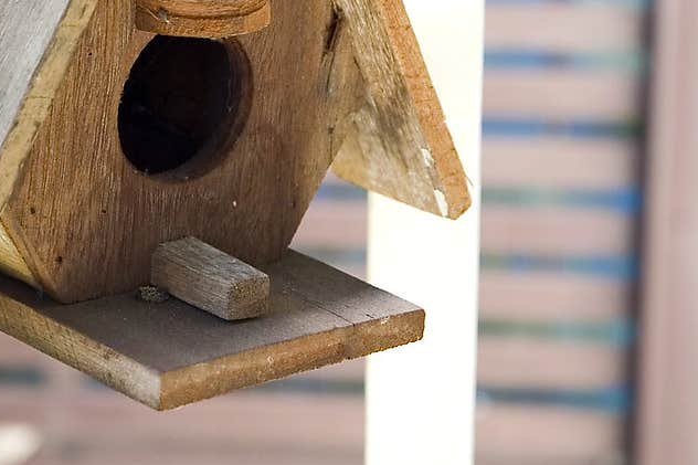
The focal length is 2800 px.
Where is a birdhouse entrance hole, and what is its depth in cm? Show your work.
Position in the image: (183, 104)
Endpoints: (141, 172), (224, 40)
Size in the image = sqrt((224 - 141)^2 + (172 - 40)^2) = 156 px
Real size: about 5.1 cm
Depth = focal length * real size / size in the image = 2800 * 5.1 / 156 = 91.5 cm
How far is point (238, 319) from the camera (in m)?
0.824
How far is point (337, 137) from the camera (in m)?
0.891
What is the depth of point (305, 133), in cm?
87.9
